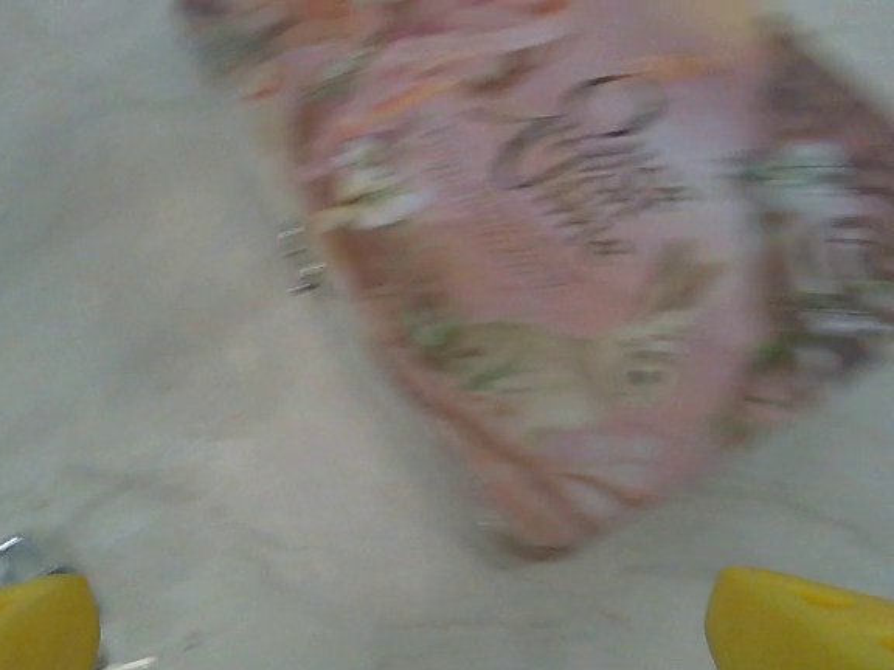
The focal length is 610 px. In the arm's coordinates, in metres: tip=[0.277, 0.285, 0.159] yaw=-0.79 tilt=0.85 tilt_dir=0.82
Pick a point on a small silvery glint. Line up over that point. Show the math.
Small silvery glint: at (13, 548)
Spot straight below the gripper: (418, 616)
Offset right in the image ≈ -0.168 m
Offset up in the image ≈ 0.026 m
Image right, in the arm's axes = (cos(yaw), sin(yaw)) = (cos(-0.79), sin(-0.79)) = (0.704, -0.710)
Image up, in the arm's axes = (-sin(yaw), cos(yaw)) = (0.710, 0.704)
Move = offset right · image right + offset up · image up = -0.168 · (0.704, -0.710) + 0.026 · (0.710, 0.704) = (-0.100, 0.138) m
Goal = tip + move = (0.277, 0.285) + (-0.100, 0.138) = (0.177, 0.423) m
Length of the move = √((-0.100)² + 0.138²) = 0.170 m
Already lined up (within 0.02 m)? 0.170 ≥ 0.02, so no
